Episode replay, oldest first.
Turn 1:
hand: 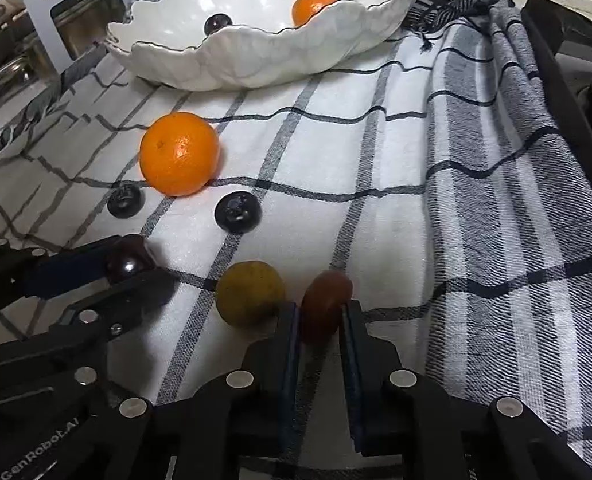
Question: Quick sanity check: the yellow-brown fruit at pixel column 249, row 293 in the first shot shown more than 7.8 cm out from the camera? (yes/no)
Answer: yes

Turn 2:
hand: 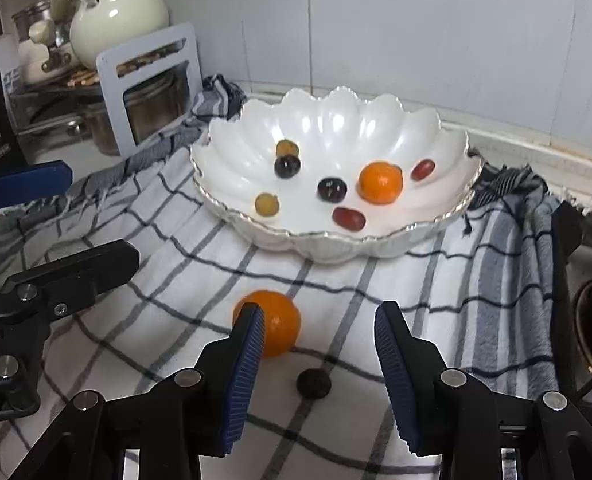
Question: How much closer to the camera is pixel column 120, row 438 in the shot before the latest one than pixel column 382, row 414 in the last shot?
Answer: 14.1 cm

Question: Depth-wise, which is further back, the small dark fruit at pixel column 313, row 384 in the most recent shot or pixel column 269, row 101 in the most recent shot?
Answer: pixel column 269, row 101 in the most recent shot

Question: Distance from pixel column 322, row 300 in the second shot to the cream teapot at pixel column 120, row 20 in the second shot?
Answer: around 43.6 cm

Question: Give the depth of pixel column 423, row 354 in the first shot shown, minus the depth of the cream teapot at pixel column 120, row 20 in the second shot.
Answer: -24.9 cm

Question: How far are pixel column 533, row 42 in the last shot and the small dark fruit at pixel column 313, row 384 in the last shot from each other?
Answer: around 41.7 cm

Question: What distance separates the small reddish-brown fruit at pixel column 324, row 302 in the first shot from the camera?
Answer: around 12.3 cm

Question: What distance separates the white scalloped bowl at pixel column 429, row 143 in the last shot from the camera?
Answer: around 37.3 cm

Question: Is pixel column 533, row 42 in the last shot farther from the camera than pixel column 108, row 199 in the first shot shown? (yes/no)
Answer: yes

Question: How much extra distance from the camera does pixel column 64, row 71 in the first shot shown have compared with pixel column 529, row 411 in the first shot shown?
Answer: around 26.6 cm

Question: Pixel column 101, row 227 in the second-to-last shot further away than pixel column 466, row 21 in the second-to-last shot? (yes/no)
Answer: no

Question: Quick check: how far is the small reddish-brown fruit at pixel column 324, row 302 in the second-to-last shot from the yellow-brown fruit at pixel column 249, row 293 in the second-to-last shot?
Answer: around 2.8 cm

